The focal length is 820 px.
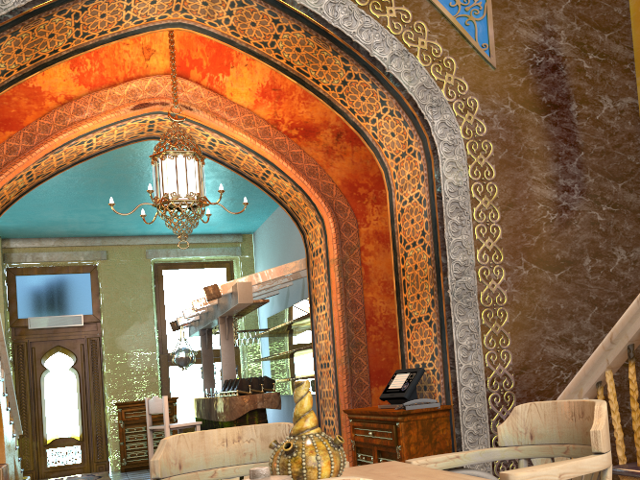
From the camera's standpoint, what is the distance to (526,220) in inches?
262

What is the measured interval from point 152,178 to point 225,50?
364 centimetres

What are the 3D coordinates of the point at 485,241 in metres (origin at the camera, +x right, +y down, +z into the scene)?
(1.32, 0.00, 6.53)

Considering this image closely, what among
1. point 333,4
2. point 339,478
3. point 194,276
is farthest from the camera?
point 194,276

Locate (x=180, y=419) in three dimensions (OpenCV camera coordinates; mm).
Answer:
(-2639, 3518, 16470)

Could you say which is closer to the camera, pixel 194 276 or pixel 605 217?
pixel 605 217

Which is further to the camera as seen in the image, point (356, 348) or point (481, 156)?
point (356, 348)

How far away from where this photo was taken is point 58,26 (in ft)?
21.2

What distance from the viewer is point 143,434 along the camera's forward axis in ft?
51.3

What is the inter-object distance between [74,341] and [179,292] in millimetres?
2097

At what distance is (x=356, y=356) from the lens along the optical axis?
9388 mm

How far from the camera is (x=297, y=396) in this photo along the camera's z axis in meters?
2.47

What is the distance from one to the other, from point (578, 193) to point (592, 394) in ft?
7.17

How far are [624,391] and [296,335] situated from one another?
24.9ft

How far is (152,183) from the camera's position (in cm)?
1281

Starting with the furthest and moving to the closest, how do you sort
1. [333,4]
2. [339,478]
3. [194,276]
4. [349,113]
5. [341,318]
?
1. [194,276]
2. [341,318]
3. [349,113]
4. [333,4]
5. [339,478]

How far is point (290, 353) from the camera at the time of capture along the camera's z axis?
12933mm

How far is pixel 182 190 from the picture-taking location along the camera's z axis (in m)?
8.15

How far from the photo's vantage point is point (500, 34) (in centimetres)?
690

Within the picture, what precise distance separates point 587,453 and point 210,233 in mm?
14624

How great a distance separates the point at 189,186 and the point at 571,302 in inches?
149

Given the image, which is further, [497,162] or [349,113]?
[349,113]

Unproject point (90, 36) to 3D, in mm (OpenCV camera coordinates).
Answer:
(-1741, -1536, 6918)
